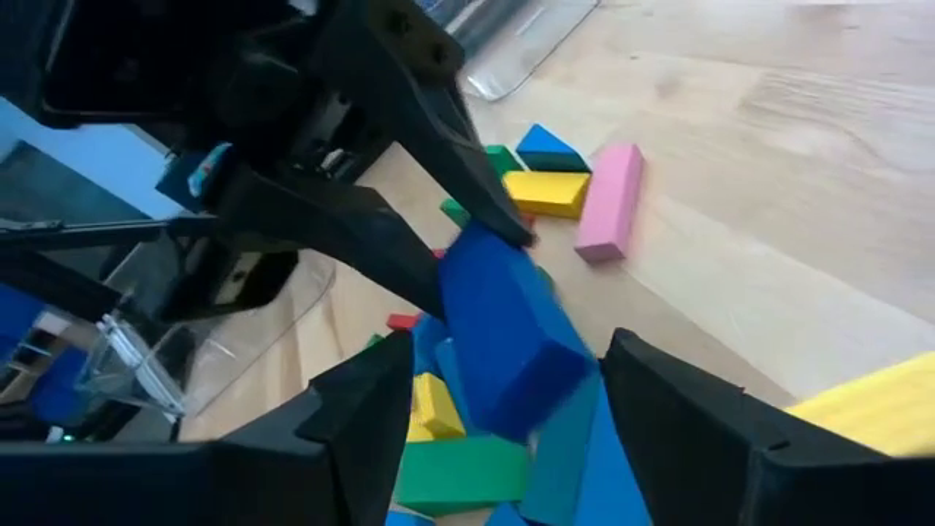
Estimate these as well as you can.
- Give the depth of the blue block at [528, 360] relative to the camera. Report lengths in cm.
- Approximately 9.0 cm.
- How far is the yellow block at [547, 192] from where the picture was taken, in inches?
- Roughly 11.8 in from the viewpoint.
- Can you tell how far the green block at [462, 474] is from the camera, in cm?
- I'd say 22.4 cm.
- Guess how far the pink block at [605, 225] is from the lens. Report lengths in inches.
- About 10.1 in.
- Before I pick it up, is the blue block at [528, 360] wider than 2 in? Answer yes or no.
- no
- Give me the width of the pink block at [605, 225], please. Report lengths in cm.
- It's about 2.8 cm across.
